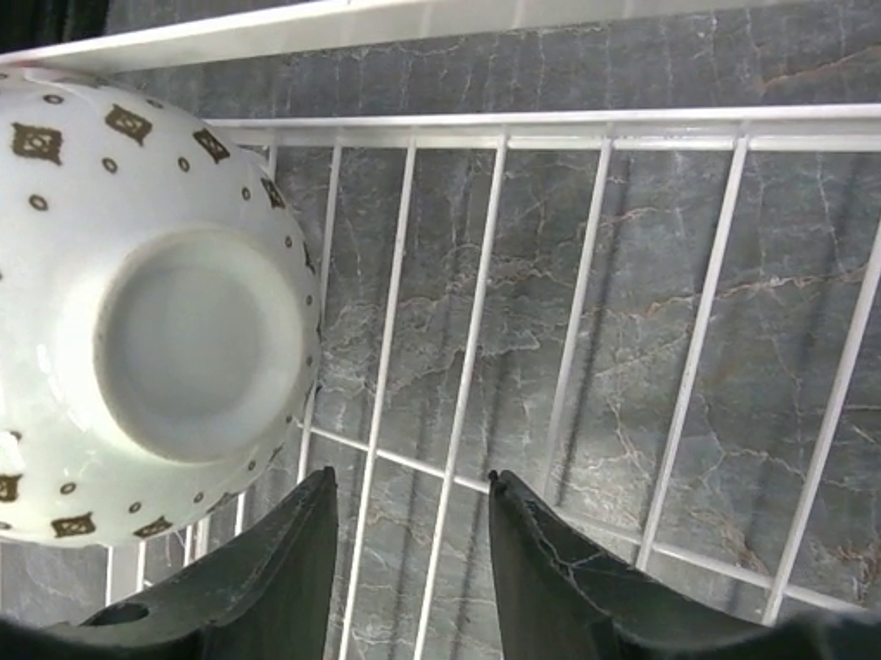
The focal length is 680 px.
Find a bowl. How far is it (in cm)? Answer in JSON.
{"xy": [95, 310], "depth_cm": 11.7}
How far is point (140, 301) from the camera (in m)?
0.125
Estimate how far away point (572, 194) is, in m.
0.192
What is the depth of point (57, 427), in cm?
12.5
